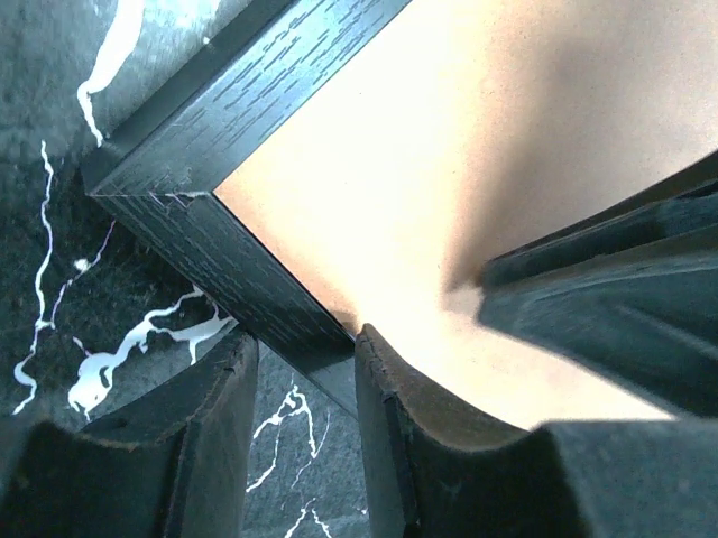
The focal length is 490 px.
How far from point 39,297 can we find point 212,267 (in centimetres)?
4.8

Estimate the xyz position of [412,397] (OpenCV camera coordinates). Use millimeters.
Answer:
(9, 23, 89)

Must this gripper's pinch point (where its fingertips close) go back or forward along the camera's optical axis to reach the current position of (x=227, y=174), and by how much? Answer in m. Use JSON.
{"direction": "back", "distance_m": 0.037}

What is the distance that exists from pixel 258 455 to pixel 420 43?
0.500ft

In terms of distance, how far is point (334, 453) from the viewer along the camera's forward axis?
0.206 metres

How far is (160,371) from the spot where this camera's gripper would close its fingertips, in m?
0.047

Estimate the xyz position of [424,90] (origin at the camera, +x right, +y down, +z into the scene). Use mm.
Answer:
(17, -47, 131)

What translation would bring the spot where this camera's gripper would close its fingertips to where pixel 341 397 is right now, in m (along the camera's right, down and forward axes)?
(0.011, 0.024, 0.014)

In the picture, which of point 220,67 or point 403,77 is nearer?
point 220,67

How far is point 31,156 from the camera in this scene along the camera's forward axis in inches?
4.16

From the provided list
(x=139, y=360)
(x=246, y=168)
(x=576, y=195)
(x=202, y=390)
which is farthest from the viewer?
(x=576, y=195)

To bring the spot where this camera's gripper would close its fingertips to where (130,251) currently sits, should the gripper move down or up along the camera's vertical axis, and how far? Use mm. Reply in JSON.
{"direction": "up", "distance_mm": 24}

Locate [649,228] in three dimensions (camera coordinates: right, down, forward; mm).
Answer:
(80, -11, 142)

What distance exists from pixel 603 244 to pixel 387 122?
0.074 meters

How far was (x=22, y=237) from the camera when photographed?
111 mm

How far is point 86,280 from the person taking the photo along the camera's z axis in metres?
0.123

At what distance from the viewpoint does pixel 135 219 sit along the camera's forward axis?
0.345 ft

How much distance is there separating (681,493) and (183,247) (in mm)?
104

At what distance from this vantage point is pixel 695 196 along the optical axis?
0.449 ft

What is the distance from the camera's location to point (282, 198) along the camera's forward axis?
4.80 inches

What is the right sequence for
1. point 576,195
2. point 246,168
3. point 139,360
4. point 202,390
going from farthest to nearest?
1. point 576,195
2. point 139,360
3. point 246,168
4. point 202,390

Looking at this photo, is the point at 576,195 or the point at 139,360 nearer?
the point at 139,360

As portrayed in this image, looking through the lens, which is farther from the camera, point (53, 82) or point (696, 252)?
point (696, 252)

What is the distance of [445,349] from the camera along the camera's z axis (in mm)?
179

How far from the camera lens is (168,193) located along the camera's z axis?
106 millimetres
